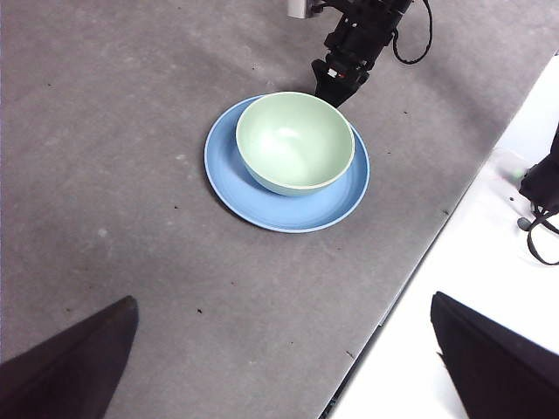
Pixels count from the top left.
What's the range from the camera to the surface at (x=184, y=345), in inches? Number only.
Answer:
15.2
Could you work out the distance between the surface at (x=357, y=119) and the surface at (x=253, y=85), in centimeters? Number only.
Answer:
15.3
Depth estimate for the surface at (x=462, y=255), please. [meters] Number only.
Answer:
0.478
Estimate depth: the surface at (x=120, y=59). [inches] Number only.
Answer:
21.4
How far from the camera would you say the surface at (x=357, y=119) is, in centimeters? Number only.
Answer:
55.5
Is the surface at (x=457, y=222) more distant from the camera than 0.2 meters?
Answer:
yes
